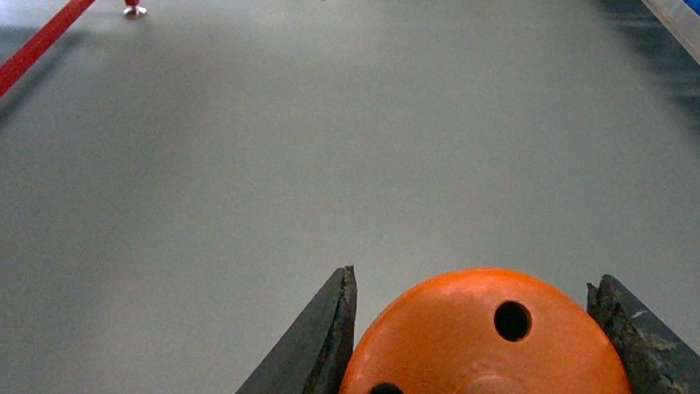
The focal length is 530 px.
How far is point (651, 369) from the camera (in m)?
0.072
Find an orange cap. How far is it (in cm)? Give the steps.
Location: (484, 356)
Opposite edges: (353, 357), (618, 357)
Span in the image = 618 - 353 = 265 px
Actual span ≈ 4.0 cm
Depth = focal length * actual span / span in the image = 530 * 4.0 / 265 = 8.0 cm
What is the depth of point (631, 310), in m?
0.087
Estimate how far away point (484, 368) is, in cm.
7.7
